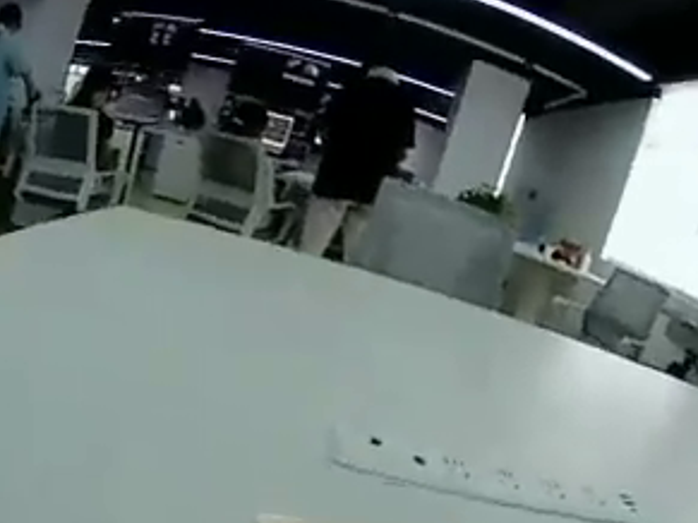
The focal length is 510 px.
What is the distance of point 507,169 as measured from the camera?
226.19 inches

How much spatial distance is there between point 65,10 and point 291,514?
576.5 cm

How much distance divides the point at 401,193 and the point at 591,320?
1.828m

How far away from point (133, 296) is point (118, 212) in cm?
43.2

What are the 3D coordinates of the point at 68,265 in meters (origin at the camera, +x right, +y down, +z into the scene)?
(-0.313, -0.008, 0.508)

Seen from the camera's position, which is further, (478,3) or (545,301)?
(478,3)

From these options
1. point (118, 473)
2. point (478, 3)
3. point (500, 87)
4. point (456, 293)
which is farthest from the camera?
point (500, 87)

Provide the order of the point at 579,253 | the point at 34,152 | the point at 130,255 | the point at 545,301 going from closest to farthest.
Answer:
the point at 130,255
the point at 34,152
the point at 545,301
the point at 579,253

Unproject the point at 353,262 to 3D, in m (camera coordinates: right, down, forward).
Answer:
(0.015, 0.003, 1.567)

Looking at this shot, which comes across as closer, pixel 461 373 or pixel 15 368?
pixel 15 368

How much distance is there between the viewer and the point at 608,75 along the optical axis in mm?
4449

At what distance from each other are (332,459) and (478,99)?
18.718ft

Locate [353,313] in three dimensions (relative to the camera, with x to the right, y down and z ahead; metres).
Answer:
(0.006, 0.064, 0.631)

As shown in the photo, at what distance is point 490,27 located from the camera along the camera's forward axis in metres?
4.698

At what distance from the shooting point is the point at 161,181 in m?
4.874

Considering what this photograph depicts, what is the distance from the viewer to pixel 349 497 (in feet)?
0.885

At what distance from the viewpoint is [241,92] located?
312.8 centimetres

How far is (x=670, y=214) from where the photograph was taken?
3.326m

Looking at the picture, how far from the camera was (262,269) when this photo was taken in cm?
70.9

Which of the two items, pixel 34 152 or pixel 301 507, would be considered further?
pixel 34 152

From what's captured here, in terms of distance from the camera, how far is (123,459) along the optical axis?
0.242m

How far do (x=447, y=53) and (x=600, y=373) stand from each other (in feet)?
18.477

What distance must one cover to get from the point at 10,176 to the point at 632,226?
471.2cm
